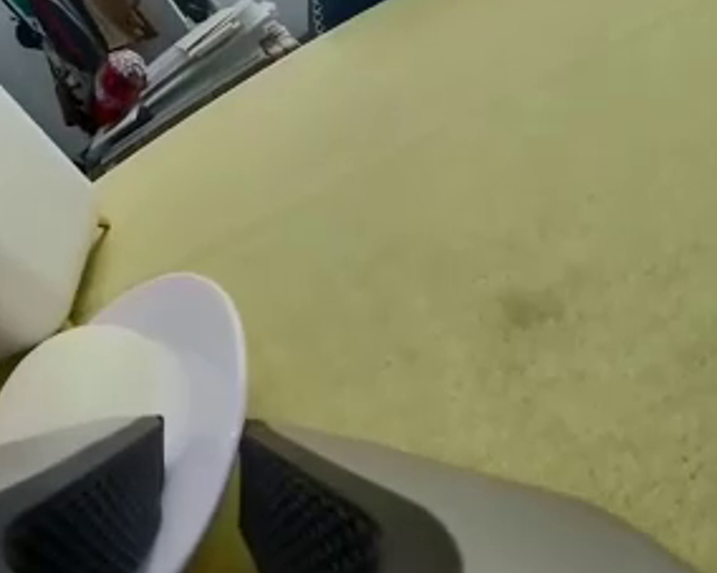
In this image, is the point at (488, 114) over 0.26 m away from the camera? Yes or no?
No

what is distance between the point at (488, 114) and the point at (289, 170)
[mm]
Approx. 104 mm

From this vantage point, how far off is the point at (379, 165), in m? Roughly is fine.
Approx. 0.18 m

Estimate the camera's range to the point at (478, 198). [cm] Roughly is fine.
Approx. 15 cm

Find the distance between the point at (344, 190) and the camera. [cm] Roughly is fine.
Approx. 18 cm

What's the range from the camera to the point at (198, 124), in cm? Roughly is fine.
Approx. 28 cm

